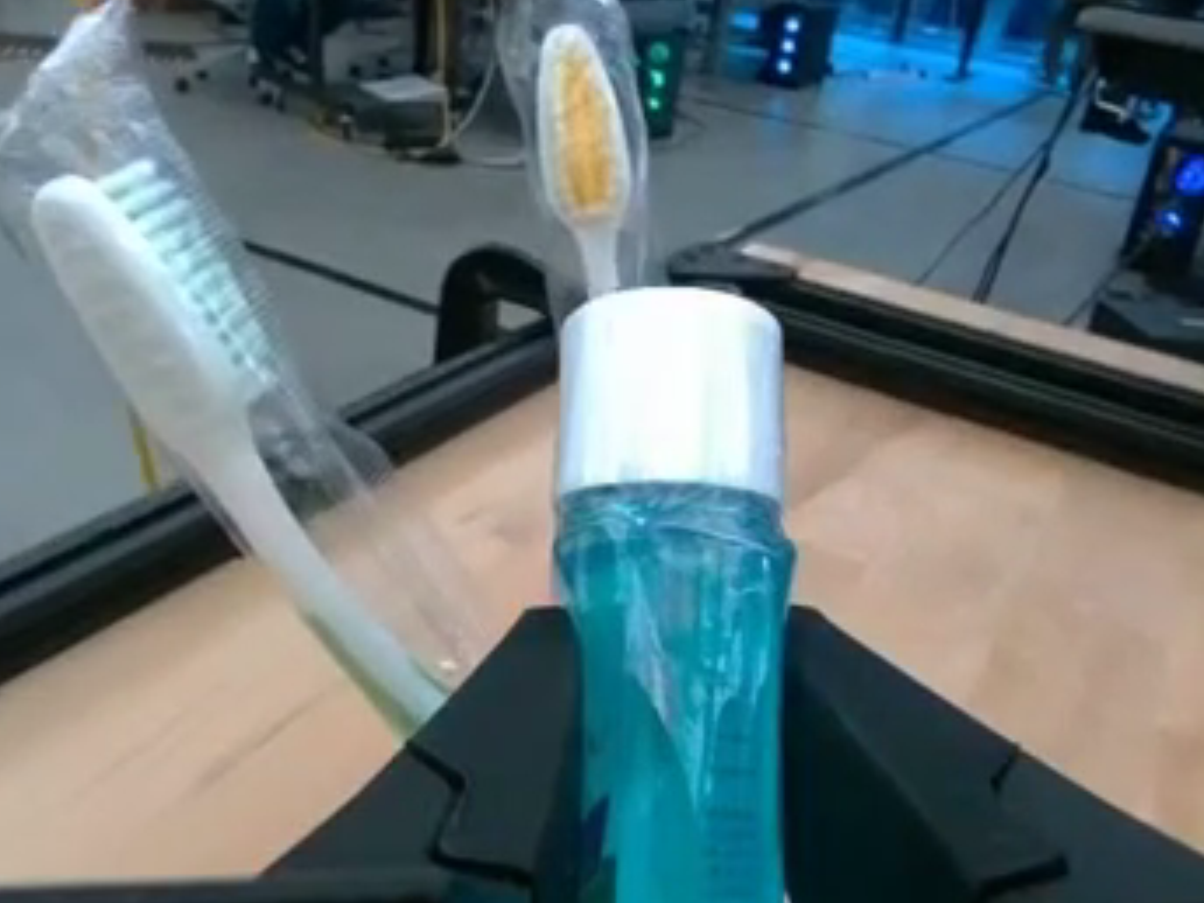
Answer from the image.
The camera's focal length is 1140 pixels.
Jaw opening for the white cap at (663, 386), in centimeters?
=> 2.0
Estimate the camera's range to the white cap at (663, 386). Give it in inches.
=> 3.9
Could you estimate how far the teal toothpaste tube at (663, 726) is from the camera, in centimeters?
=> 8.8
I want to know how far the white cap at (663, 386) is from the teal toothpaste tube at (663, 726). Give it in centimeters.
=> 2.9
